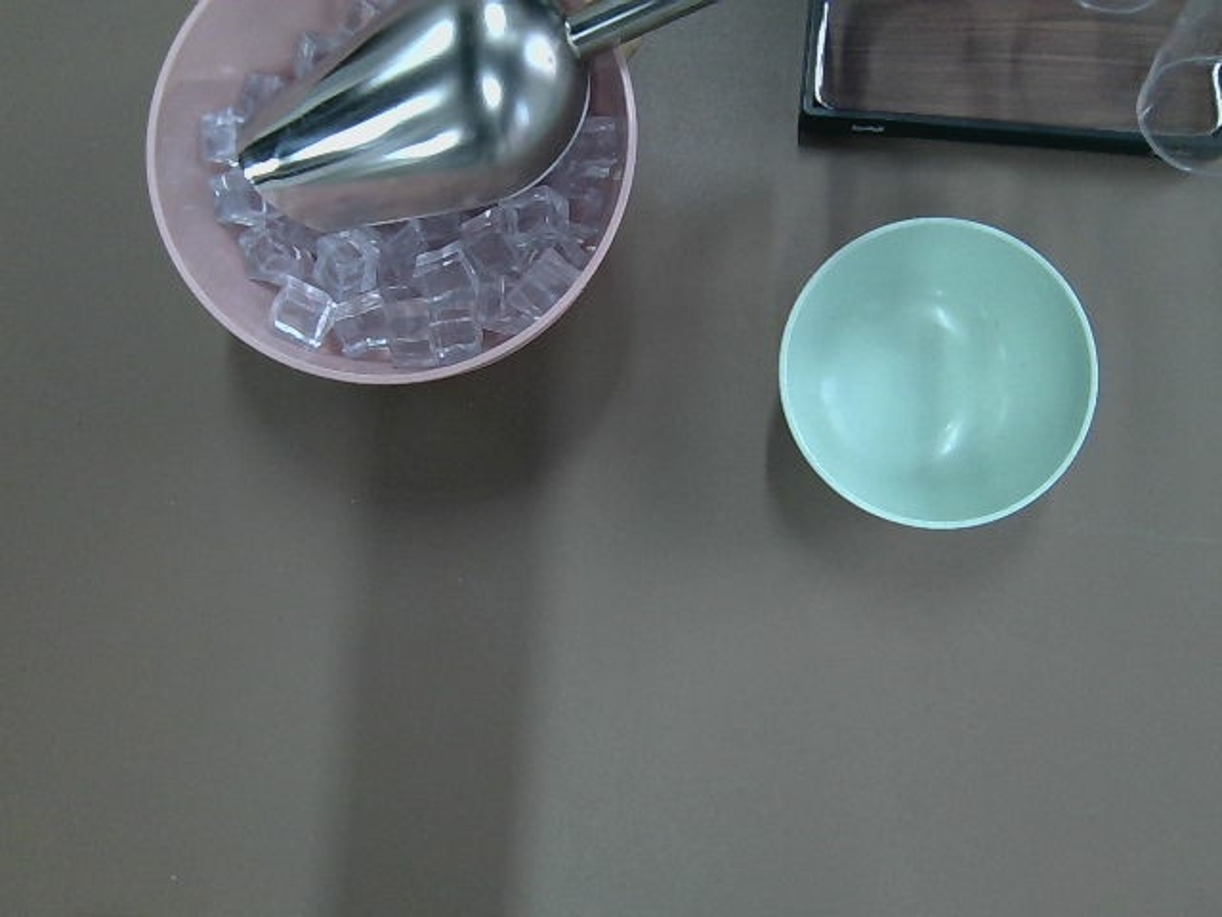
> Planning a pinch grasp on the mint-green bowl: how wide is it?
around 136 mm
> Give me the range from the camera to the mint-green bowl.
around 429 mm
